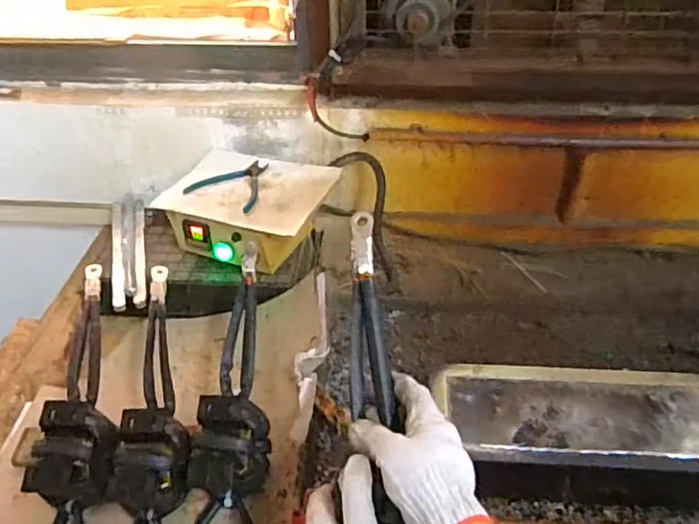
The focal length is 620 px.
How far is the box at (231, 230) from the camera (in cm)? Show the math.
Edges: (152, 200), (313, 226)
Physical span: about 27.6 cm
Span in the image = sqrt((313 - 152)^2 + (226 - 200)^2) = 163 px
Depth = focal length * physical span / span in the image = 620 * 27.6 / 163 = 105.0 cm
